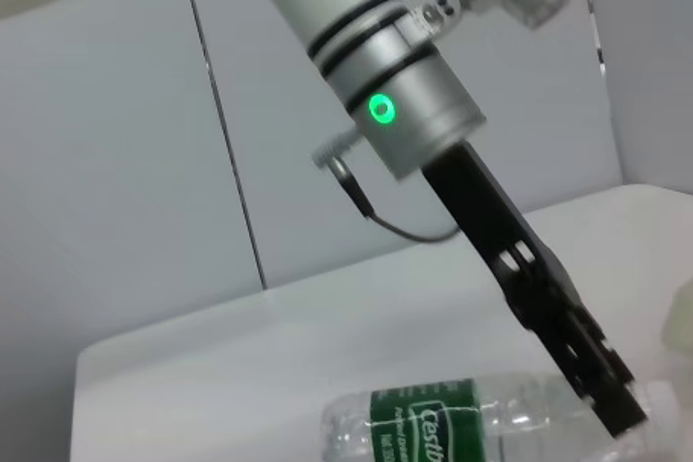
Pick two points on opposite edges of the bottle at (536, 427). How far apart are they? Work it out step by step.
Physical size ≈ 17.7 cm
Edges: (322, 427), (678, 427)
Apparent size = 678 − 322 = 356 px
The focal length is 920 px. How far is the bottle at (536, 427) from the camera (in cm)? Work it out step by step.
Distance = focal length × physical size ÷ apparent size = 920 × 17.7 ÷ 356 = 45.7 cm
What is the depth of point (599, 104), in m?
0.970
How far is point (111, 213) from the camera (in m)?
0.873
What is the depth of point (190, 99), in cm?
88.0
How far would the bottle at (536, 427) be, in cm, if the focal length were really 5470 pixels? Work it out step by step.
Distance = focal length × physical size ÷ apparent size = 5470 × 17.7 ÷ 356 = 272.0 cm
